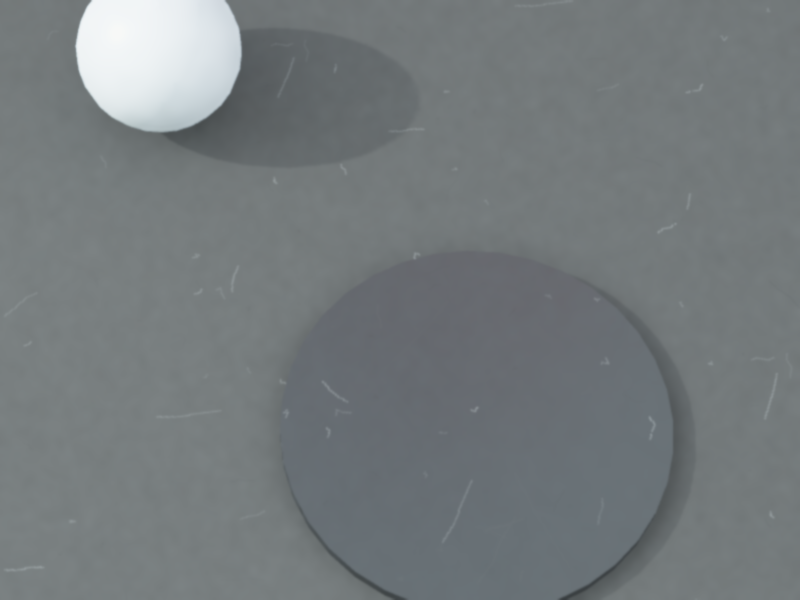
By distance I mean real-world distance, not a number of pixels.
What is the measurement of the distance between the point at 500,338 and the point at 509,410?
0.79 inches

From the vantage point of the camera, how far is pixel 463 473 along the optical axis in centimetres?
56.3

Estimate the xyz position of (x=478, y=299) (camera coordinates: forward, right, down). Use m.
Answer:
(0.585, 0.020, 0.000)

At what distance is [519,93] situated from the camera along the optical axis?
618mm

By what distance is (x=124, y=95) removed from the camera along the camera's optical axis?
580 millimetres

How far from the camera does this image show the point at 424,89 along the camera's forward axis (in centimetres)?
61.8

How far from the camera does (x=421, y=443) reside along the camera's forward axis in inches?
22.30

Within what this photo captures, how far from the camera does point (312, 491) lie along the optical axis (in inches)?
22.03

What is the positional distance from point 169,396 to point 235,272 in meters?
0.039

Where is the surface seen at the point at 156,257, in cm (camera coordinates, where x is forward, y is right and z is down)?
(59.2, -6.4, -1.1)

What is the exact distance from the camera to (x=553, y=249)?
59.7 centimetres

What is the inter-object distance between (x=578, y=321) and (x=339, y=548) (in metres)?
0.087

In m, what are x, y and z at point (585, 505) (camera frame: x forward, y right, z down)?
(0.560, 0.046, 0.051)

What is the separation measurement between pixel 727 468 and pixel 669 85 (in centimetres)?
11.3

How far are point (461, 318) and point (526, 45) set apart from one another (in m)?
0.088

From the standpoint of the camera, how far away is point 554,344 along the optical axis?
0.580 m

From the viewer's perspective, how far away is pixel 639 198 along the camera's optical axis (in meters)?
0.604

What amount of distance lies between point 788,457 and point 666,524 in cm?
3.7
